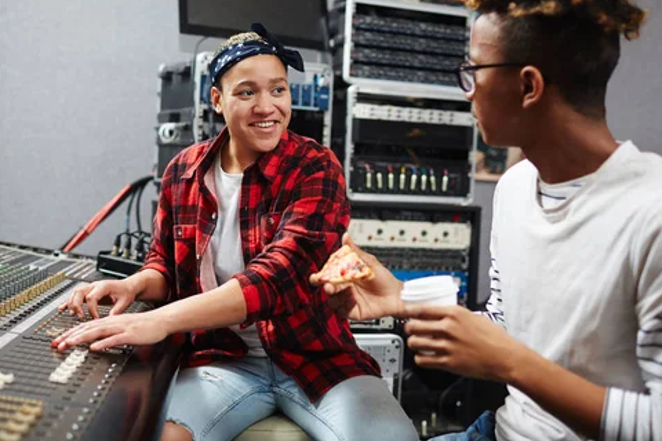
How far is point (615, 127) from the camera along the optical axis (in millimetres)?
4565

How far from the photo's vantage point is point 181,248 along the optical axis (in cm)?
194

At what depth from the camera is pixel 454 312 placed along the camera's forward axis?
1.07m

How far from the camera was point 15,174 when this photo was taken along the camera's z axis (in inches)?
146

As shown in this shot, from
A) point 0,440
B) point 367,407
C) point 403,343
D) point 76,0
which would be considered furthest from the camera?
point 76,0

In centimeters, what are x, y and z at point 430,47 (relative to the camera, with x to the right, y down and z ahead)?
(47, -81, 328)

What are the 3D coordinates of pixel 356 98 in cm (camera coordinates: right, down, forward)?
(11, -55, 314)

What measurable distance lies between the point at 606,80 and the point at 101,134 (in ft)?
10.2

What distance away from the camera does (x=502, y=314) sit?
1.47m

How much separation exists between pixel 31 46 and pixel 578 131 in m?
3.28

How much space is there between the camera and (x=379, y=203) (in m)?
3.12

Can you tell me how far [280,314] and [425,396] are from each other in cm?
200

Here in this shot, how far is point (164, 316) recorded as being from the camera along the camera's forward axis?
4.70 ft

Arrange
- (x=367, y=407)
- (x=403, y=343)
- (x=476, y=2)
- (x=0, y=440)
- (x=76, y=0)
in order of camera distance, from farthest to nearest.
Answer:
(x=76, y=0), (x=403, y=343), (x=367, y=407), (x=476, y=2), (x=0, y=440)

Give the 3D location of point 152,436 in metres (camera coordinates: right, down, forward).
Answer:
(-0.26, 0.31, 0.99)

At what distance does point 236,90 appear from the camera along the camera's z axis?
1902mm

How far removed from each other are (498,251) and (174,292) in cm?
98

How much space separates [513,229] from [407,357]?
6.85 ft

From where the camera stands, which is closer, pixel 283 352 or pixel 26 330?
pixel 26 330

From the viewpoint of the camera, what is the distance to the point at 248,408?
1708 millimetres

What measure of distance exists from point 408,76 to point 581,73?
6.83 feet

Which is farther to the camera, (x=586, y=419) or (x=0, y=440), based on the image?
(x=586, y=419)

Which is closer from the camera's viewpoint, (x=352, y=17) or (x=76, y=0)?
(x=352, y=17)
